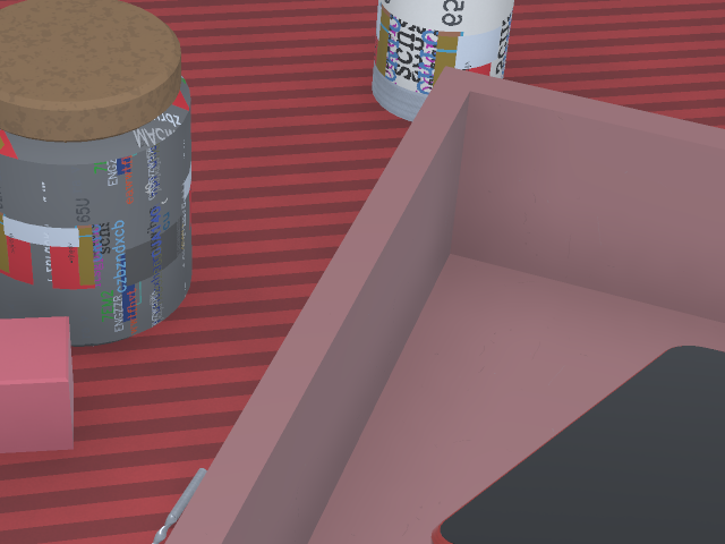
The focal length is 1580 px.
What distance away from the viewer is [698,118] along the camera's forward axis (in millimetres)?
689

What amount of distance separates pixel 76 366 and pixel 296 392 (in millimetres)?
138

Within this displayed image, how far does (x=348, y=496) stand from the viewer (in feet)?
1.62

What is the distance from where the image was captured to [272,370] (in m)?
0.43

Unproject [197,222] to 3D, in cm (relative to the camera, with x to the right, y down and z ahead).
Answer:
(-6.3, -1.9, 60.7)

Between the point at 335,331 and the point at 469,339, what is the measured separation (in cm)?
12.1

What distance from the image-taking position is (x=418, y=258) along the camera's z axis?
538 mm

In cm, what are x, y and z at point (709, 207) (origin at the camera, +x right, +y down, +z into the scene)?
(12.1, -2.2, 54.8)

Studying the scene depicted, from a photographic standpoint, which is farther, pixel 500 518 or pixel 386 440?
pixel 386 440

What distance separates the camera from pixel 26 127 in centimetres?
48.9

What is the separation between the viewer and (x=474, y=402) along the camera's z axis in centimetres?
53.3

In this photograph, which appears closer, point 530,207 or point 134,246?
point 134,246

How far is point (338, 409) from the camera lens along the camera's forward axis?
473 millimetres

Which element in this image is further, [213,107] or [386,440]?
[213,107]

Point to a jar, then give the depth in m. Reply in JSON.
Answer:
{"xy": [76, 166], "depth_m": 0.493}

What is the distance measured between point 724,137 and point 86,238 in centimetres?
21.8

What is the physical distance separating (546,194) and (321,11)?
0.22 meters

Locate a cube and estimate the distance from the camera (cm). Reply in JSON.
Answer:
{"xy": [20, 385], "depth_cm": 48.7}

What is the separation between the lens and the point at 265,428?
414mm
